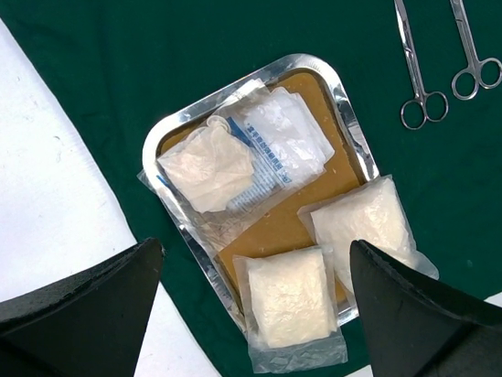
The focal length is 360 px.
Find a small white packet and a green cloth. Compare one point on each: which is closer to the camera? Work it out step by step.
Small white packet: at (287, 292), depth ≈ 34.2 cm
Green cloth: at (127, 52), depth ≈ 29.8 cm
Compare the depths: 29.8 < 34.2
Answer: green cloth
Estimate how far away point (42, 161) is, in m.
0.314
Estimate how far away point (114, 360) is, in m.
0.105
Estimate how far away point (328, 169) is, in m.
0.342
